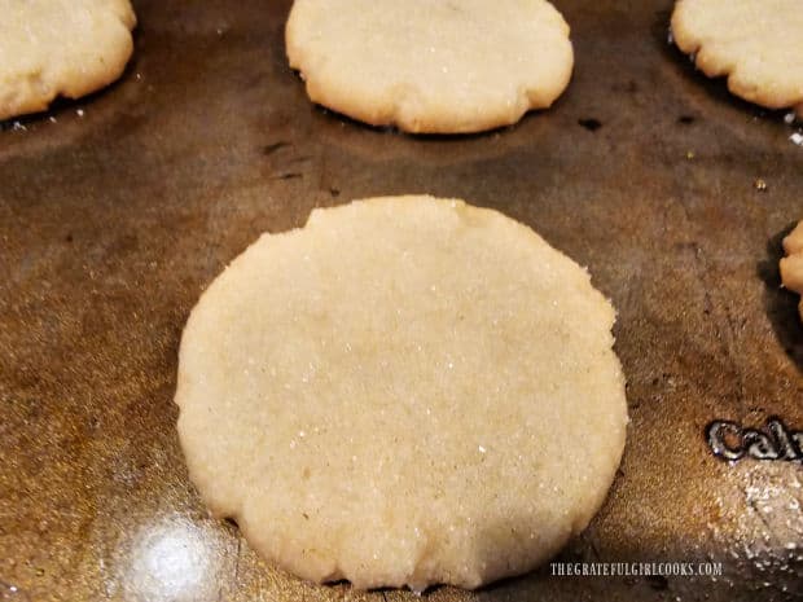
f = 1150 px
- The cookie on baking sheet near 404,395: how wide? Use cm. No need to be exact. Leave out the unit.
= 7
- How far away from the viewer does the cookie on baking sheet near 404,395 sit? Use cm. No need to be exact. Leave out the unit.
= 18
